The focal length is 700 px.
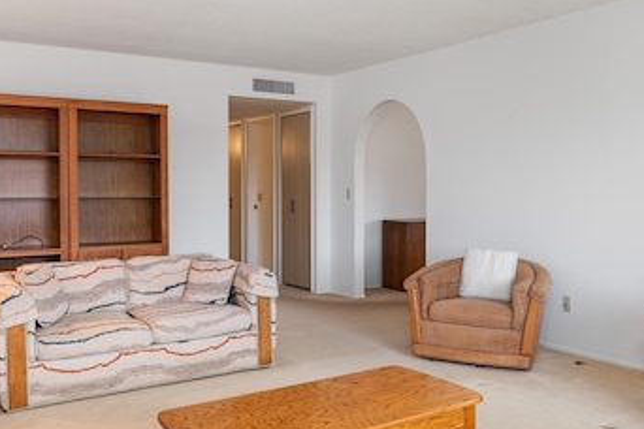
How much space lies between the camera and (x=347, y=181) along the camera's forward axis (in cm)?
753

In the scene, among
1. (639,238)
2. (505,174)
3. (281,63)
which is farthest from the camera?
(281,63)

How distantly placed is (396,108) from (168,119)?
2.59 meters

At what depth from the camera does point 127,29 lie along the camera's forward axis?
17.9ft

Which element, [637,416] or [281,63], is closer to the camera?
[637,416]

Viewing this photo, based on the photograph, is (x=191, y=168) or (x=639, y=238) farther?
(x=191, y=168)

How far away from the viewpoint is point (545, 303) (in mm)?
4924

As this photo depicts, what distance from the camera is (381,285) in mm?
8143

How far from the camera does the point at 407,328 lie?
600 cm

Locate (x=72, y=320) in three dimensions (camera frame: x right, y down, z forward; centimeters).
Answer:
(-155, 66, 458)

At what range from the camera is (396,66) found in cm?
665

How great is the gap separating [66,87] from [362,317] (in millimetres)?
3340

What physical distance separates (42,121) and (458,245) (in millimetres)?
3717

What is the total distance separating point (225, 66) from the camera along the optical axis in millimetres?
7057

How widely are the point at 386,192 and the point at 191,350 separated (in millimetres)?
3957

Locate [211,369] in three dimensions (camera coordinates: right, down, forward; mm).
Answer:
(-691, 982, 4602)

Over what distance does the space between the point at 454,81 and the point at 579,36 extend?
1318mm

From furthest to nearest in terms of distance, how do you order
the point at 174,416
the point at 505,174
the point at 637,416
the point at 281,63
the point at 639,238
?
the point at 281,63
the point at 505,174
the point at 639,238
the point at 637,416
the point at 174,416

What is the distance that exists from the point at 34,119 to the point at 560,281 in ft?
14.8

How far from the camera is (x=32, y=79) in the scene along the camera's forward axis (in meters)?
6.13

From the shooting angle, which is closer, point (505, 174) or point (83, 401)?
point (83, 401)

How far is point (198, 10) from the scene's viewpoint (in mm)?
4851

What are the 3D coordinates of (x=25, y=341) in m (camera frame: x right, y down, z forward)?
(-1.63, 0.70, 4.07)
